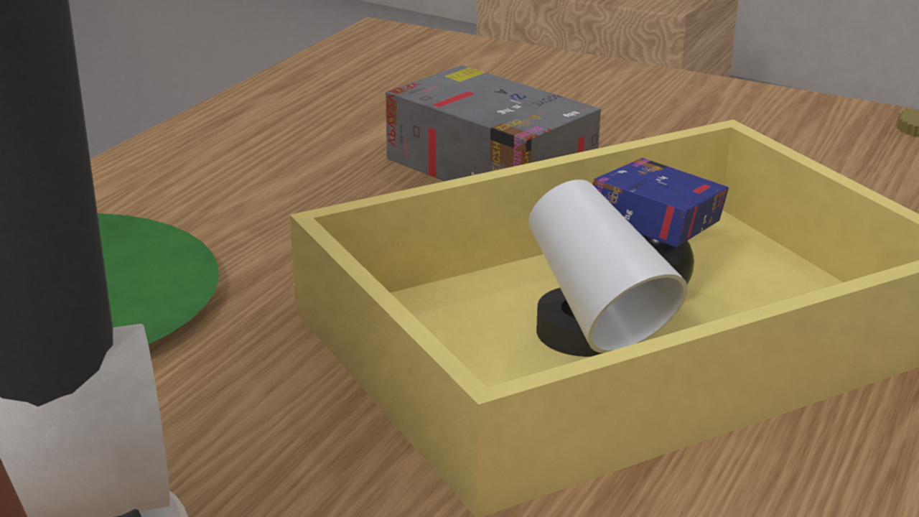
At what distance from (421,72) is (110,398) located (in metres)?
0.825

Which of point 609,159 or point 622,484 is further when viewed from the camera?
point 609,159

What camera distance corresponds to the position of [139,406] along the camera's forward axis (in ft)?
1.970

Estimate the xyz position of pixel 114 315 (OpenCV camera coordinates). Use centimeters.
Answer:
(-23.8, 3.9, 91.4)

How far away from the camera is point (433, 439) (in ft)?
2.487

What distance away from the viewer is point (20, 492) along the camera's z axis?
1.930 feet

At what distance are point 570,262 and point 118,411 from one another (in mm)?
334

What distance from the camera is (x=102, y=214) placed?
1.030m

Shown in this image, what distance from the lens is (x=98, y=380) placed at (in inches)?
23.66

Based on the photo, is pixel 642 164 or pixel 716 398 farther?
pixel 642 164

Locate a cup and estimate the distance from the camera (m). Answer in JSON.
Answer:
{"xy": [604, 267], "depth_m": 0.818}

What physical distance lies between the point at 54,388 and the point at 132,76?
114.72 inches

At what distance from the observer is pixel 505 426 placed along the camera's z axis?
2.329 ft

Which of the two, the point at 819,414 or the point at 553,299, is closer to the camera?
the point at 819,414

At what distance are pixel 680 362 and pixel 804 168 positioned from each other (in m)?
0.287

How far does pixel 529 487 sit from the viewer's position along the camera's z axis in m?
0.738

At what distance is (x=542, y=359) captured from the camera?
34.25 inches

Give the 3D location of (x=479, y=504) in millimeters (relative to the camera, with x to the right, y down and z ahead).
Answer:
(11, 134, 724)
